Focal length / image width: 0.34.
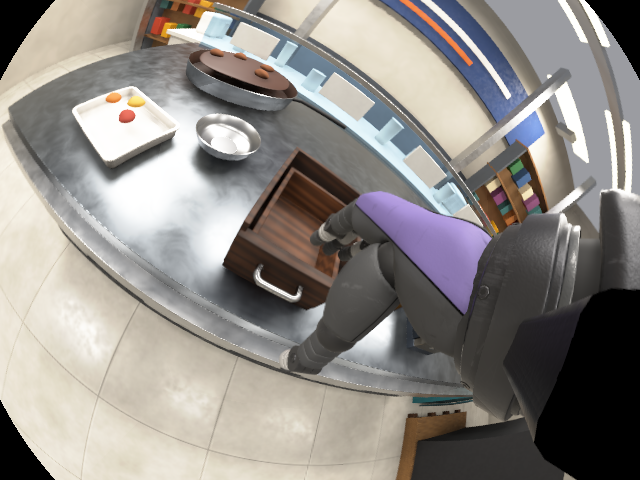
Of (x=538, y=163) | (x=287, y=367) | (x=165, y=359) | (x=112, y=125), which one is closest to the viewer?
(x=287, y=367)

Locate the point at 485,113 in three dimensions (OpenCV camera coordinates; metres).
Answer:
(2.352, -1.798, 2.042)

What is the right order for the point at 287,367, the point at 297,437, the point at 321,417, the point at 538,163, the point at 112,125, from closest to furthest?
the point at 287,367 < the point at 112,125 < the point at 297,437 < the point at 321,417 < the point at 538,163

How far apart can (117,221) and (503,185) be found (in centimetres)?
346.3

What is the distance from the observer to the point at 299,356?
0.357 feet

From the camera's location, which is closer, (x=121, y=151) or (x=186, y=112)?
(x=121, y=151)

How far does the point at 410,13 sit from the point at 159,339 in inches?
145.45

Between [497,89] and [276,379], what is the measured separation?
12.690 feet

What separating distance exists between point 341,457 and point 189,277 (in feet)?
5.009

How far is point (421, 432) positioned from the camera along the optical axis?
1158mm

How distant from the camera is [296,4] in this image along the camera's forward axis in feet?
5.056

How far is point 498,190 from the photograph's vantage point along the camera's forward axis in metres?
2.285

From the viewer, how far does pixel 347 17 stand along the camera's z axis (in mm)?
1623

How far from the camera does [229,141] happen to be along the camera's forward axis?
0.511 metres

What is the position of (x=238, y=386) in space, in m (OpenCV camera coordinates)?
(-0.427, 0.767, 0.890)

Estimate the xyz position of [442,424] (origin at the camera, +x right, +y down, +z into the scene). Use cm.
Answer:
(120.7, 181.8, 131.7)

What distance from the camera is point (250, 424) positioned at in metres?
0.796

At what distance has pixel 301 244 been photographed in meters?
0.470

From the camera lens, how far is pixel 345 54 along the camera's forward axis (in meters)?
2.022

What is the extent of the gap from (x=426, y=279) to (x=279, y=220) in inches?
16.91

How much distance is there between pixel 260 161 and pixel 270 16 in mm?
3006

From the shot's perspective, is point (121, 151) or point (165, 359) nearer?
point (121, 151)

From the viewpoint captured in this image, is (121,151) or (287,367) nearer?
(287,367)
